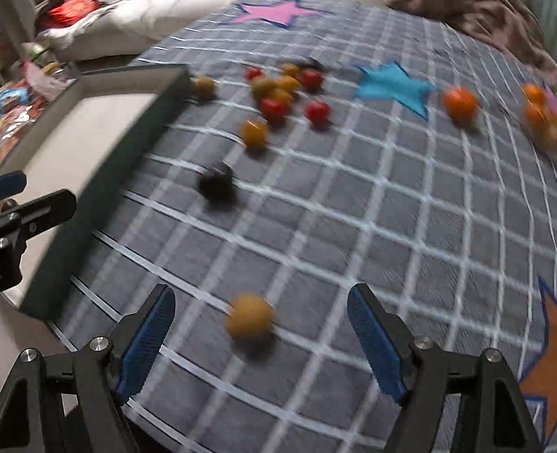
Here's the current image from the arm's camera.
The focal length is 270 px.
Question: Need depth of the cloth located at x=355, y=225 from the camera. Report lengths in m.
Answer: The camera is 0.179 m from the cloth located at x=355, y=225.

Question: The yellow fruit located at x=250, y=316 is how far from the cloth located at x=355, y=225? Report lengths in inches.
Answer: Somewhere around 3.6 in.

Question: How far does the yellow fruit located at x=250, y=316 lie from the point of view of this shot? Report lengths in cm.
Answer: Approximately 13.3 cm.

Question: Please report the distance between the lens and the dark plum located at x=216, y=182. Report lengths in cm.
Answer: Roughly 18.3 cm.

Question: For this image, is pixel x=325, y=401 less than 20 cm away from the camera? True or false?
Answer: True.

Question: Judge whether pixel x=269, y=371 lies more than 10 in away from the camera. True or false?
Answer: False.

